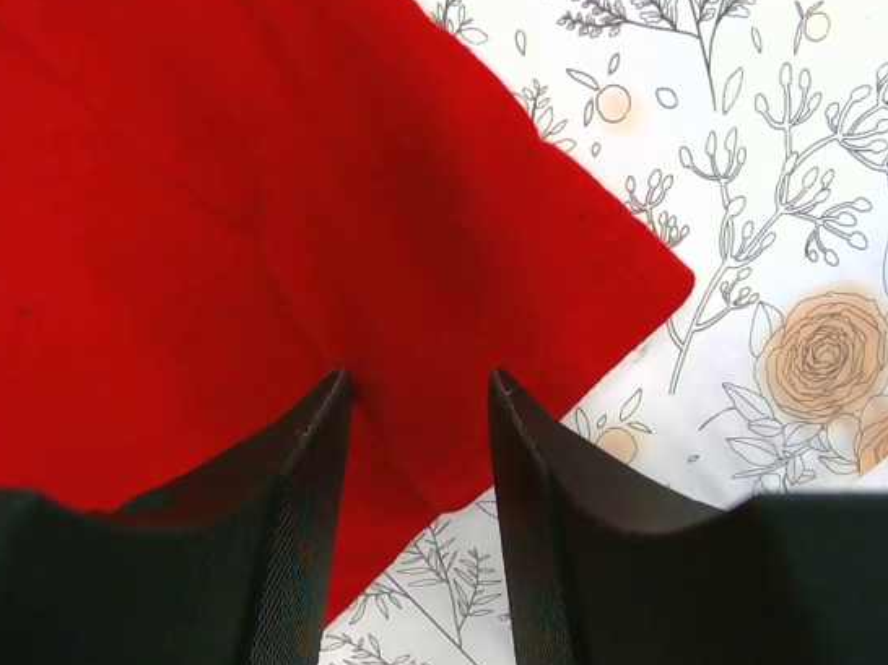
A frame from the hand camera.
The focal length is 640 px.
Operator: Is the separation between the red cloth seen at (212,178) and the tool tip below 0.1 m?
Robot: yes
Operator: left/right distance from the fingertips to the floral table cover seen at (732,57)
Give it in m.
Robot: 0.08 m right
